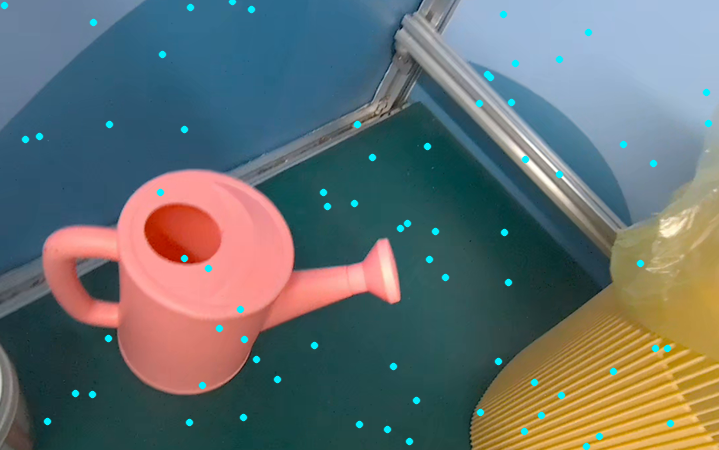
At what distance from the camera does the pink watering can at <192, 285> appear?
23.0 centimeters
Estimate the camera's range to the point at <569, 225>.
58.8 centimeters
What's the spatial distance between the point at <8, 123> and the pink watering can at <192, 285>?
15.2 centimeters
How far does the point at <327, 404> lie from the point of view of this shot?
34.9 centimeters
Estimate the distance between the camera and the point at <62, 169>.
32.2 centimeters
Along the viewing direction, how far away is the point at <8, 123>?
27.6 centimeters
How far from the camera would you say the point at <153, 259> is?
23.0 centimeters
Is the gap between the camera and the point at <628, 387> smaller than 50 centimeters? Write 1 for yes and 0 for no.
1
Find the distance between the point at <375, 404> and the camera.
36.7 centimeters
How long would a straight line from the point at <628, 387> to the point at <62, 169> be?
39.1 centimeters
